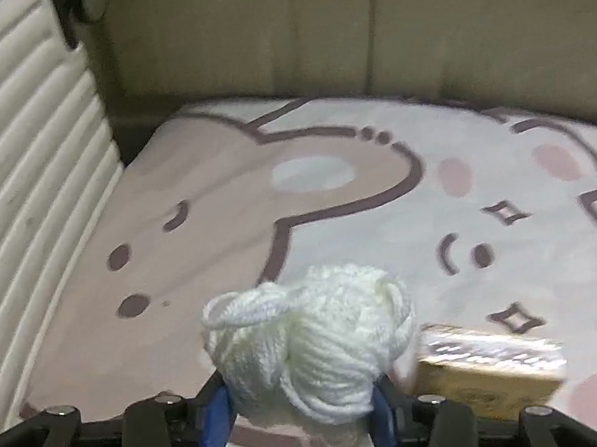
Is the white yarn ball seen at <312, 344> too wide for the robot's fingers, which open to 29 millimeters? Yes or no?
yes

State whether the white yarn ball seen at <312, 344> lies to the right or left of the small cardboard box seen at <490, 370> as seen in the image.
left

Imagine the robot picked up the small cardboard box seen at <490, 370> and placed it at the white yarn ball seen at <312, 344>. Would it have moved the object closer to the camera or farther from the camera?
closer

